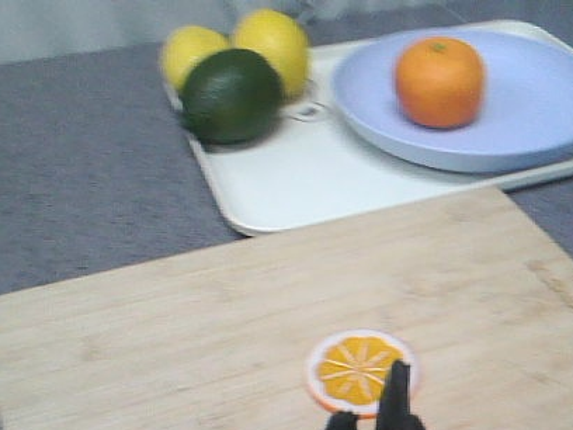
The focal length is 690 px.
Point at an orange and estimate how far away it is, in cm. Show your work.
Position in the image: (441, 73)
Endpoints: (440, 37), (440, 127)
Span in the image = 127 - 37 = 90 px
True span ≈ 6.9 cm
Distance from the camera = focal length * true span / span in the image = 690 * 6.9 / 90 = 52.9 cm
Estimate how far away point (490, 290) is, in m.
0.401
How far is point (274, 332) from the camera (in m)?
0.372
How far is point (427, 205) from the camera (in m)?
0.465
